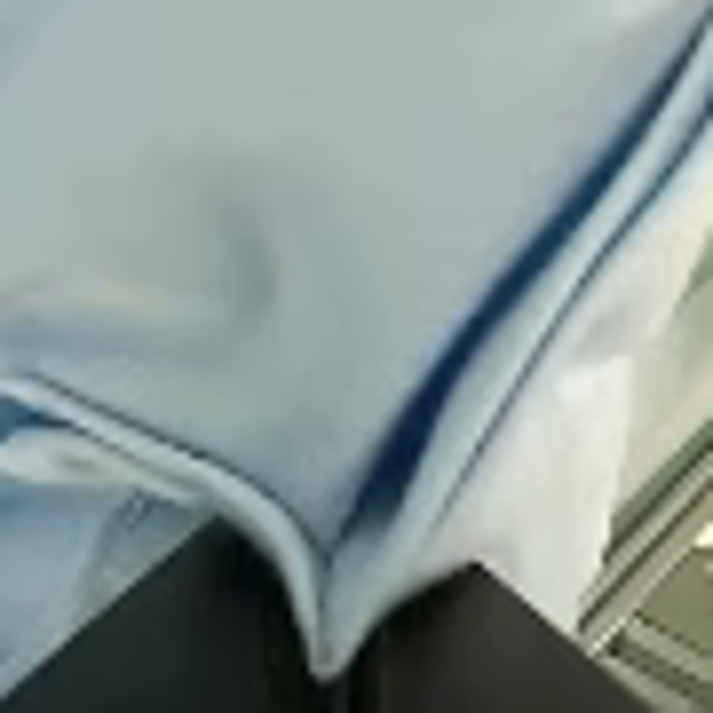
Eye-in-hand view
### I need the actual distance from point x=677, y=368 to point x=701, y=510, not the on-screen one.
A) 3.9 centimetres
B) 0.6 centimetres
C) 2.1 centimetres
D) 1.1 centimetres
A)

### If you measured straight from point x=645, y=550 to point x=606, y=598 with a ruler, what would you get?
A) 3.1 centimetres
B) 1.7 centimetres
B)

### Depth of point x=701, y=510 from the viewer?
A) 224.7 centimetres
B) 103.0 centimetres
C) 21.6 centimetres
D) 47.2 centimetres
D)

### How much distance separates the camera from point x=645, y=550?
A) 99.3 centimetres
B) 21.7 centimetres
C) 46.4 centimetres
C)

